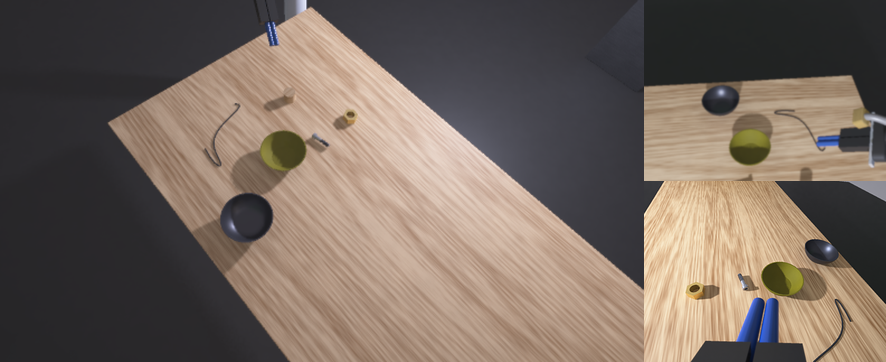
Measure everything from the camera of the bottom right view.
side shift to align with the bolt @ (743, 282) - left 92 millimetres
finger-to-nut @ (694, 288) gap - 319 millimetres
the bowl @ (782, 278) sideways correction - right 24 millimetres
